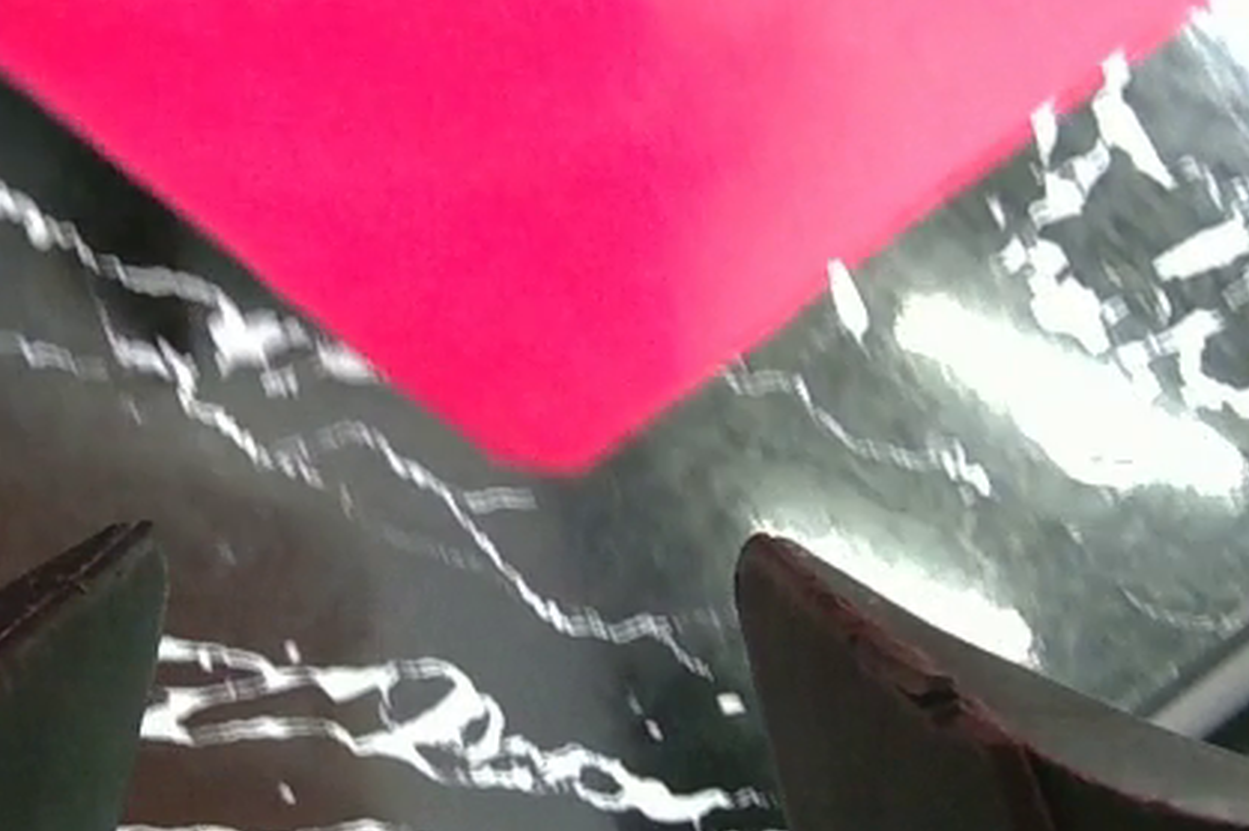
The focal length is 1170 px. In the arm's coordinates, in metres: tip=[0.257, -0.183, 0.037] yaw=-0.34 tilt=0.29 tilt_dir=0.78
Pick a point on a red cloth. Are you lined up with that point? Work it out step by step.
Red cloth: pixel (545, 13)
Going straight down, the gripper lands at: (431, 433)
Error right in the image ≈ 0.008 m
Error up in the image ≈ 0.070 m
Image right, in the arm's axes = (cos(yaw), sin(yaw)) = (cos(-0.34), sin(-0.34)) = (0.943, -0.333)
Image up, in the arm's axes = (-sin(yaw), cos(yaw)) = (0.333, 0.943)
Move = error right × image right + error up × image up = 0.008 × (0.943, -0.333) + 0.070 × (0.333, 0.943) = (0.031, 0.063) m
Goal = tip + move = (0.257, -0.183) + (0.031, 0.063) = (0.288, -0.120) m
Length of the move = √(0.031² + 0.063²) = 0.070 m
Lined up (within 0.02 m)? 0.070 ≥ 0.02, so no
